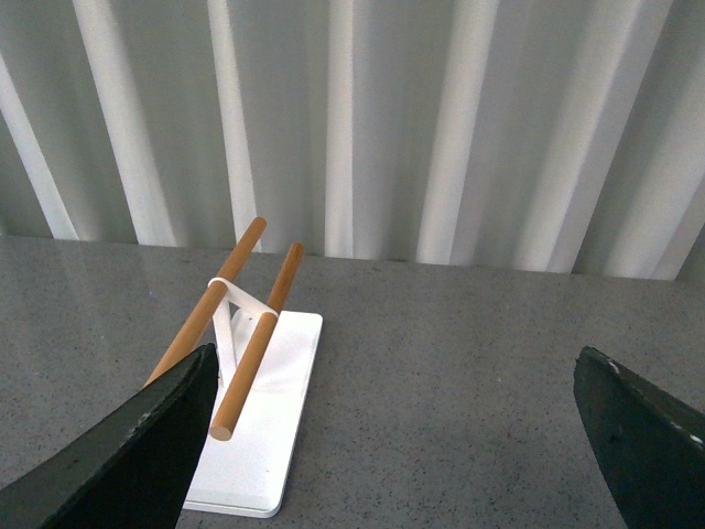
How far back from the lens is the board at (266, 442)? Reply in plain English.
39.4 centimetres from the camera.

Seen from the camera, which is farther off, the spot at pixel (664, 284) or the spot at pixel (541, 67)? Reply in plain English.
the spot at pixel (664, 284)

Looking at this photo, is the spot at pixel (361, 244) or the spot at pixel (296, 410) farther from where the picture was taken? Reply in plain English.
The spot at pixel (361, 244) is deeper.

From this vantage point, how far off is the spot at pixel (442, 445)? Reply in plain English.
40.4 centimetres or so.

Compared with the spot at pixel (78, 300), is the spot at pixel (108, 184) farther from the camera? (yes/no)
Yes.

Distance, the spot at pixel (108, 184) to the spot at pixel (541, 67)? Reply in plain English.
About 64.3 centimetres.

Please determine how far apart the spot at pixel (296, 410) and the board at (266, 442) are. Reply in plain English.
I'd say 4.4 centimetres.

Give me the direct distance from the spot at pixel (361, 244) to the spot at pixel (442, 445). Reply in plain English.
34.3 centimetres

